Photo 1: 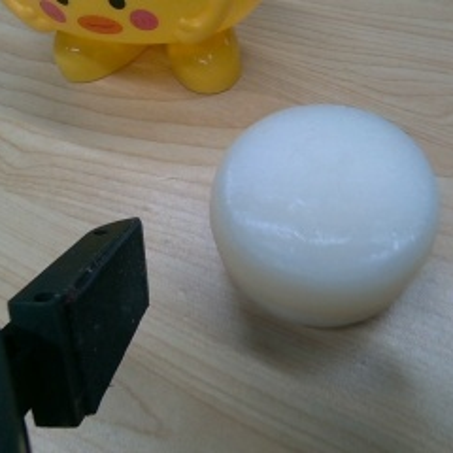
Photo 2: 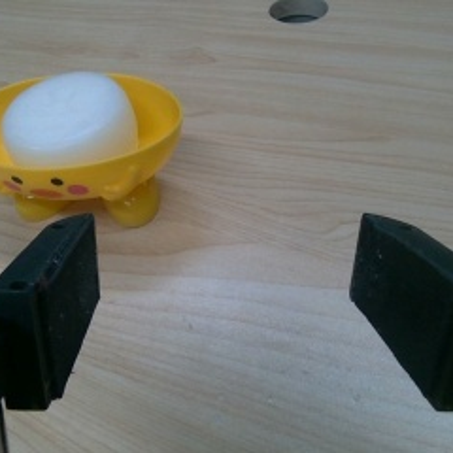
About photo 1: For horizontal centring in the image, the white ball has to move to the left.
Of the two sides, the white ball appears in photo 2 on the left.
